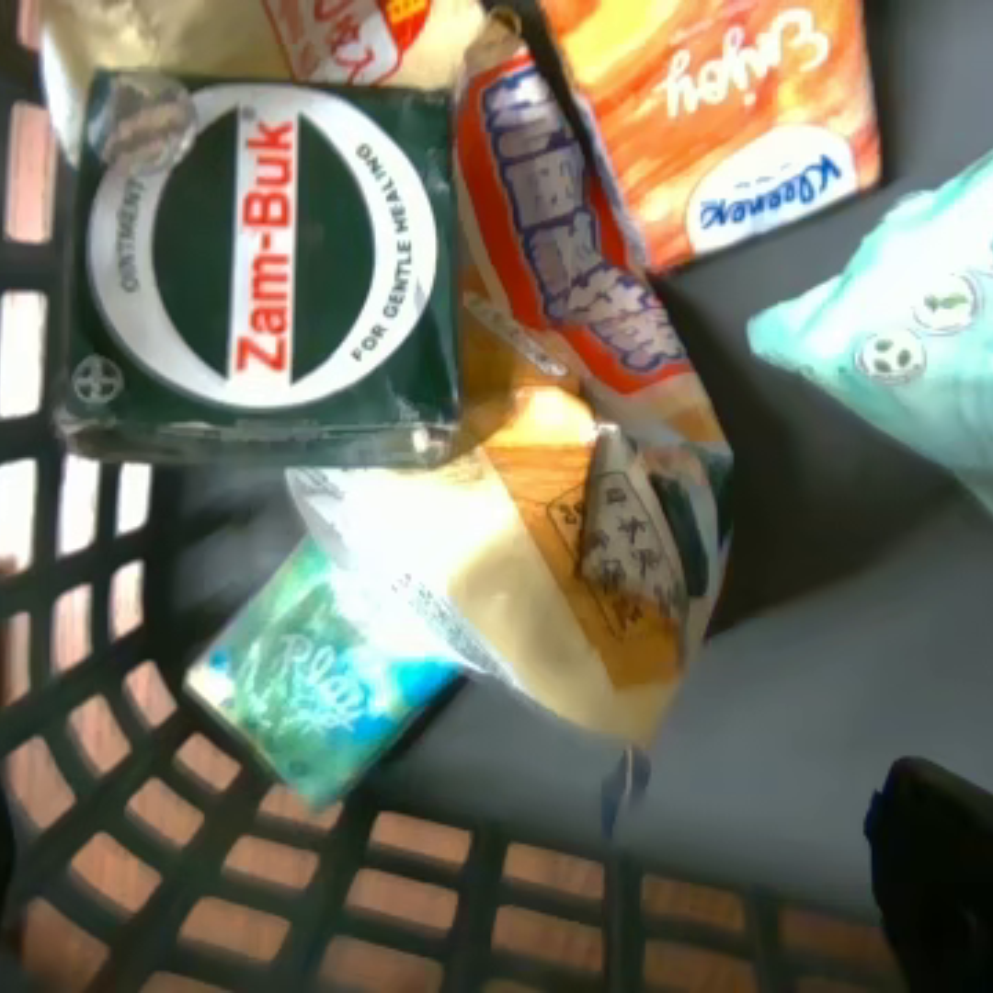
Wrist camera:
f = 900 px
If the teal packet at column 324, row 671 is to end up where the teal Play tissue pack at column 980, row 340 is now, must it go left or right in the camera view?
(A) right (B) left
(A)
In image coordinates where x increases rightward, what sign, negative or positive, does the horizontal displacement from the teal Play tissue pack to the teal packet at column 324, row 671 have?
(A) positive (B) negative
(B)
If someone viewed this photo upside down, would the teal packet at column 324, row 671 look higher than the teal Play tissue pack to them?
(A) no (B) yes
(B)
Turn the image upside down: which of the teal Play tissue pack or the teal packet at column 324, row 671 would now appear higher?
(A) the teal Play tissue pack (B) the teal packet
(B)
